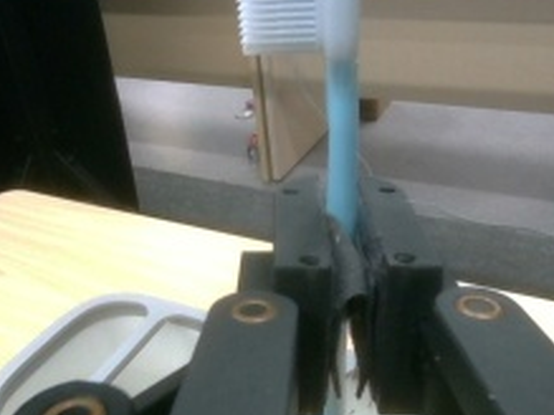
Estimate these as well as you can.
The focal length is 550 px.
Q: Which one is closer up, the point at column 464, row 370 or the point at column 18, row 145?
A: The point at column 464, row 370
Q: Work out how far the point at column 524, row 261 is from the camera's viewpoint. In cm, please. Round it. Spell it out.
A: One hundred forty-five centimetres
Q: What's farther from the viewpoint: the point at column 26, row 322 or the point at column 471, row 8?
A: The point at column 471, row 8
Q: how much further back is the point at column 264, row 64 compared to the point at column 49, row 127
In cm, please. Round it. Spell it out.
A: Twenty-four centimetres
Q: how far apart the point at column 49, row 127 and the point at column 18, row 145
In cm, please. Round it. Spell it out.
A: Ten centimetres
